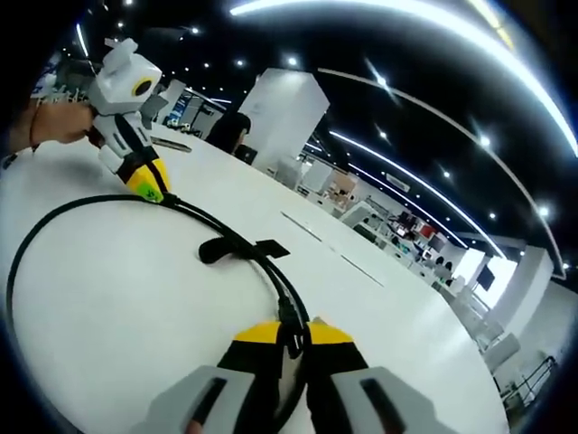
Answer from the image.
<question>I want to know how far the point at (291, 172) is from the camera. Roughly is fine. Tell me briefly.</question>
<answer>It's roughly 8 feet from the lens.</answer>
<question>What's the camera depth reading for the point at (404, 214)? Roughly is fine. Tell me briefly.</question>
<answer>Somewhere near 14 feet.</answer>
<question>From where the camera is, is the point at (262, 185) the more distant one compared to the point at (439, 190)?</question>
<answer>No.</answer>
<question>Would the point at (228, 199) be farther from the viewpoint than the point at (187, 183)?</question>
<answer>Yes.</answer>
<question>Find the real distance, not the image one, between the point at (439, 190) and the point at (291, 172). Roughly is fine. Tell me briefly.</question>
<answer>Roughly 13 feet.</answer>
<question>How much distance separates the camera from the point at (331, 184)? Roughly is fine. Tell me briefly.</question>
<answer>About 9 feet.</answer>
